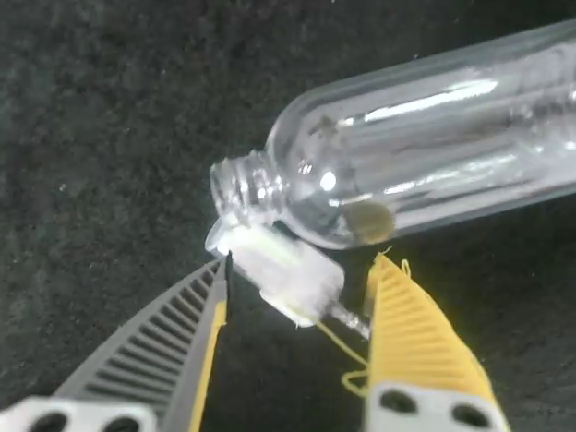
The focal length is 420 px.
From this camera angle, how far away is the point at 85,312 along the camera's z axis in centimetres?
14.7

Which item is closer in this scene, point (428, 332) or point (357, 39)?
point (428, 332)

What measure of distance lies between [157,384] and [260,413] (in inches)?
4.04

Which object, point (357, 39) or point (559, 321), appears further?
point (559, 321)

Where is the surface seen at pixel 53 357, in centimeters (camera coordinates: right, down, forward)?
(-8.7, 5.2, 15.4)

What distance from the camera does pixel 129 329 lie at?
0.310 ft

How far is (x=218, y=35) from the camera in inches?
4.56

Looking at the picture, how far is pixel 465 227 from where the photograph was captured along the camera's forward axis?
0.15 m

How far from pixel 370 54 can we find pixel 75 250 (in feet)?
0.37

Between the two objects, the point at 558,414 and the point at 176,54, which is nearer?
the point at 176,54

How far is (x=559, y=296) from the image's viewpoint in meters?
0.17

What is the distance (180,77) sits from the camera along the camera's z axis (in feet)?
0.39

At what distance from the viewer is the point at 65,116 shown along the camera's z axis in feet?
0.39

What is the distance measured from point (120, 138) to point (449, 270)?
121mm

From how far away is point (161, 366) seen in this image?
0.09 m

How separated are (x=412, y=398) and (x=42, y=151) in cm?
11.8

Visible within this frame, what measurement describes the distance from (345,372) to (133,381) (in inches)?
4.23

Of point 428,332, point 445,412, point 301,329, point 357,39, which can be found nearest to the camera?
point 445,412

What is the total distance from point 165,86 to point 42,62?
34 mm

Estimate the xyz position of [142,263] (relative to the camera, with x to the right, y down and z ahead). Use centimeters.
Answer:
(-4.9, 1.6, 14.1)

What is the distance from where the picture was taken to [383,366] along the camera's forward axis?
3.44 inches

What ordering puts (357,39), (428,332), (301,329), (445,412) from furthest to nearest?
(301,329) → (357,39) → (428,332) → (445,412)

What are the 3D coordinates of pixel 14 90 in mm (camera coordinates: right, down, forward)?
(-77, -35, 116)
